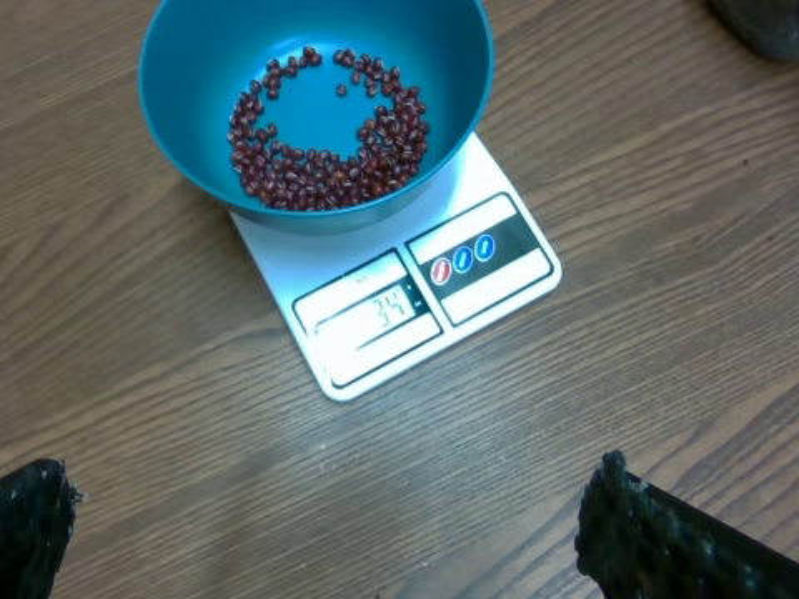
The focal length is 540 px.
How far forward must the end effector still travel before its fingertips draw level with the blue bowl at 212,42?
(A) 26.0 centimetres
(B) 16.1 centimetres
(A) 26.0 centimetres
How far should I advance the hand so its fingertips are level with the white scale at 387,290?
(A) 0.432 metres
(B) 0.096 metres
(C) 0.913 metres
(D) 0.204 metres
(D) 0.204 metres
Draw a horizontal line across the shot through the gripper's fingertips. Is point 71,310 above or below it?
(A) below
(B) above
(B) above
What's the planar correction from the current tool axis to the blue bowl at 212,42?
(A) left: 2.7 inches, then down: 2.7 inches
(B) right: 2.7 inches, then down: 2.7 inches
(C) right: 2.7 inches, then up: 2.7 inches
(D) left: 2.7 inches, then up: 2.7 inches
(D) left: 2.7 inches, then up: 2.7 inches
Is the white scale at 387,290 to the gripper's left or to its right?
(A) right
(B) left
(A) right
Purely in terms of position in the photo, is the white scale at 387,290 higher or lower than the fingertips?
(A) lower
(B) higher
(B) higher
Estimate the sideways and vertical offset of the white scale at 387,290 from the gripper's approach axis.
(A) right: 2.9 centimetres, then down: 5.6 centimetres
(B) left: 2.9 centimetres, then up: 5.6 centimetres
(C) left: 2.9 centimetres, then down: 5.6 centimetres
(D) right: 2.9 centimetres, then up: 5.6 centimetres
(A) right: 2.9 centimetres, then down: 5.6 centimetres
